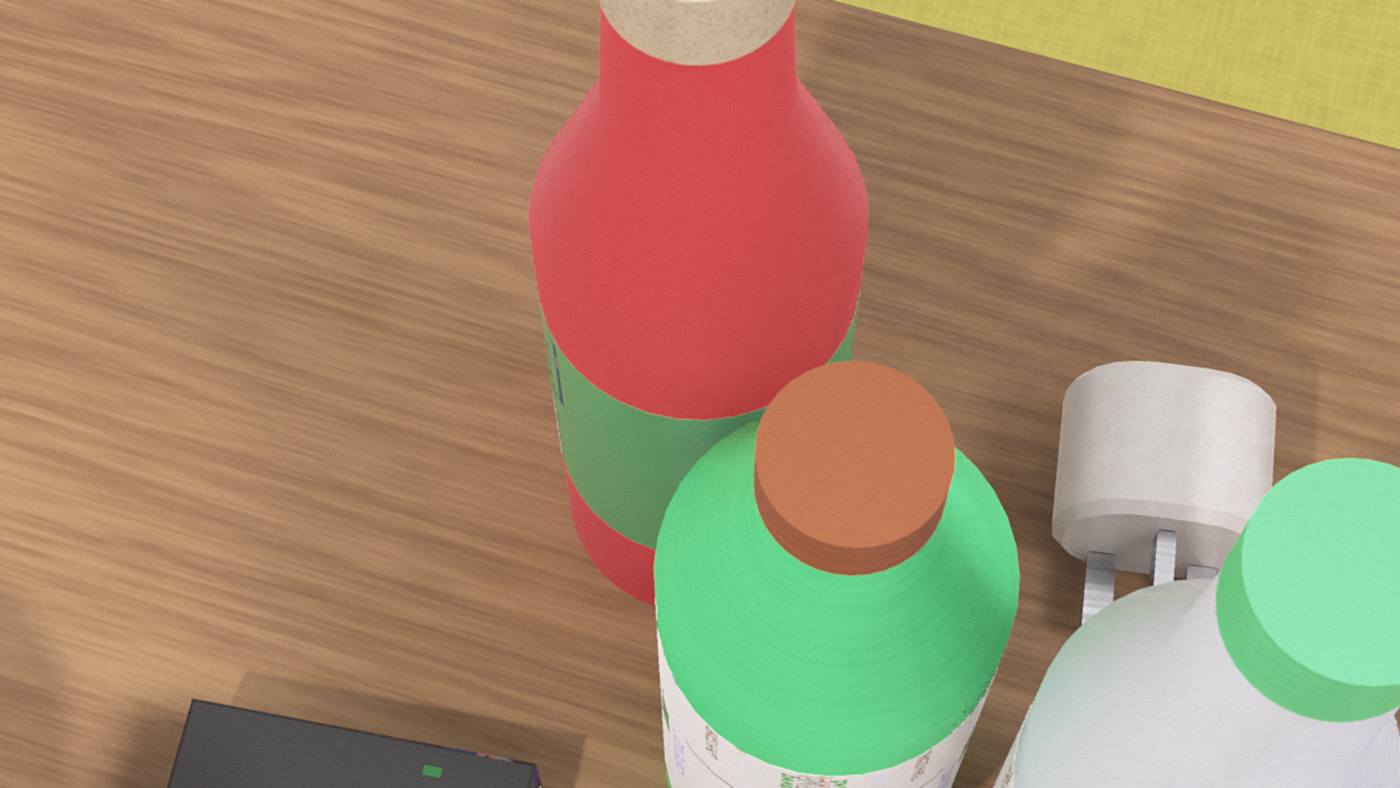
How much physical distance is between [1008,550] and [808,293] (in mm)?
55

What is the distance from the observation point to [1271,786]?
0.341 m

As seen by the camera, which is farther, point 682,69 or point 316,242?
point 316,242

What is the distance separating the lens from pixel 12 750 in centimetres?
53.0

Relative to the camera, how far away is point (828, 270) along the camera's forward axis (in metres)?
0.412

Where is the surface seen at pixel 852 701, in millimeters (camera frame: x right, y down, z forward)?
(25, 50, 393)

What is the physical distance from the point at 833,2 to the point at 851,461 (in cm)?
26.6

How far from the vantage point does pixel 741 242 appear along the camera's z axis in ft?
1.293

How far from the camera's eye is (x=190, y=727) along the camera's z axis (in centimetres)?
50.3

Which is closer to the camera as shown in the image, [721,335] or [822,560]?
[822,560]

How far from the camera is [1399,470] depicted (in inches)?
12.10

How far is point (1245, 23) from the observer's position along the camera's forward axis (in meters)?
1.648

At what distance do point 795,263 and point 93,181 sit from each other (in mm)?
245

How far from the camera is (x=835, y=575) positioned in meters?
0.374

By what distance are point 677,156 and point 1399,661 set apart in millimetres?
138

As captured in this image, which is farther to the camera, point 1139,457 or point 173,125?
point 173,125

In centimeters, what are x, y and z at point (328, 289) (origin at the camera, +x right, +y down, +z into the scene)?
(-8.8, -2.5, 57.3)

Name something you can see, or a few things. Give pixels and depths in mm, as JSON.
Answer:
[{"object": "plug", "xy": [1158, 471], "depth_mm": 511}]
